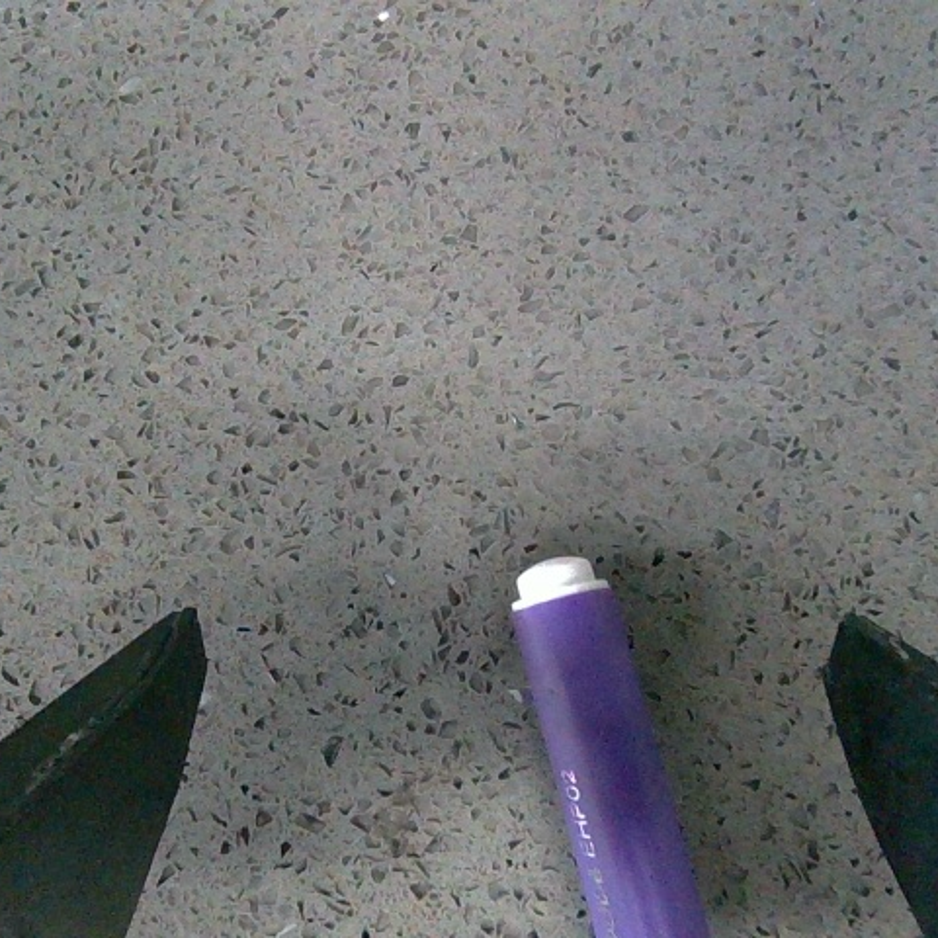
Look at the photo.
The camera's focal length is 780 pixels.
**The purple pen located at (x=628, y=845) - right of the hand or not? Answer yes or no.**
Yes

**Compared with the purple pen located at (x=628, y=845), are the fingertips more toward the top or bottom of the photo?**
Top

